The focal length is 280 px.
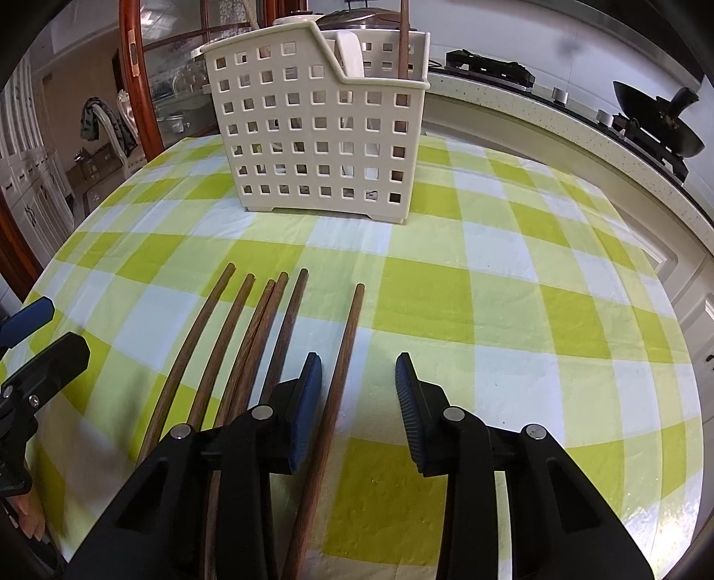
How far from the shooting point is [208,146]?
0.360m

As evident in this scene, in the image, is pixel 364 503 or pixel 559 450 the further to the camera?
pixel 364 503

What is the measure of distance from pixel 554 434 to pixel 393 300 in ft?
0.394

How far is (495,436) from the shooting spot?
6.7cm

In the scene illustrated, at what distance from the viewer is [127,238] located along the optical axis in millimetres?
208

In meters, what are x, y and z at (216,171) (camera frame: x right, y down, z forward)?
(-0.175, -0.151, 0.282)

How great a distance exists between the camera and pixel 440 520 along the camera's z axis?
83mm

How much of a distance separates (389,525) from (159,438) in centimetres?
11.9

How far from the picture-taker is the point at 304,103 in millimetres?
139

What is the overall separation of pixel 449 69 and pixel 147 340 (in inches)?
29.38

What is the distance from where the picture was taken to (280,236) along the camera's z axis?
7.66 inches

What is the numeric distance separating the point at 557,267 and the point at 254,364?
22.5 centimetres

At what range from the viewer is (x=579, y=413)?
10.7 centimetres

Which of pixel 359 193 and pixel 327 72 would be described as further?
pixel 359 193

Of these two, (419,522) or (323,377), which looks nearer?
(419,522)

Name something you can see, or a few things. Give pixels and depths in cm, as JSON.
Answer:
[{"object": "cream perforated basket", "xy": [317, 133], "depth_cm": 15.4}, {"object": "bench", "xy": [512, 312], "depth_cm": 15.2}]

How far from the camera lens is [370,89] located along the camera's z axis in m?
0.126

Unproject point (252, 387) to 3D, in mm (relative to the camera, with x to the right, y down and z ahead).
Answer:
(-52, 45, 122)
